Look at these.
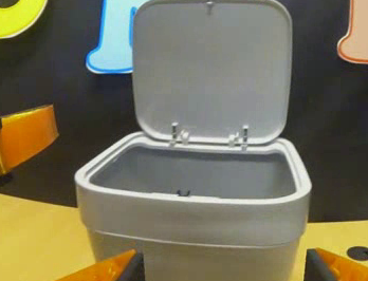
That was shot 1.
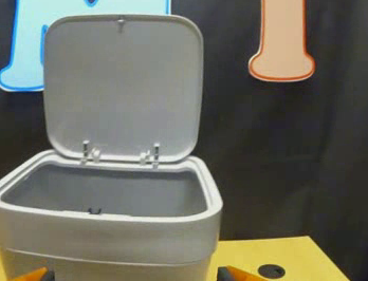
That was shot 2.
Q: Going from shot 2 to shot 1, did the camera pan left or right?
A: left
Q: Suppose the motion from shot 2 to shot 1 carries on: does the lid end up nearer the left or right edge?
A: right
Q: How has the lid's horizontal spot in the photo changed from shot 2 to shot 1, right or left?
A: right
